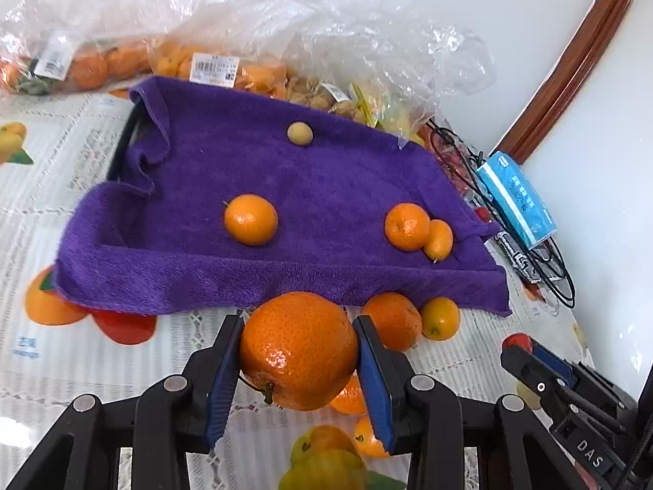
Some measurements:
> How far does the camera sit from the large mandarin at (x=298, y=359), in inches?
3.6 inches
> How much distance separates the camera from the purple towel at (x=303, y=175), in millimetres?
283 millimetres
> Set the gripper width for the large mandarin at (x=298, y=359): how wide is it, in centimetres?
4.0 centimetres
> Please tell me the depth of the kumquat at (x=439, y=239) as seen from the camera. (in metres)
0.265 metres
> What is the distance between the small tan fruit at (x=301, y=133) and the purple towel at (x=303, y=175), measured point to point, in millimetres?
53 millimetres
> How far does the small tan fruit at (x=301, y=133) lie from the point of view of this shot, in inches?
11.9 inches
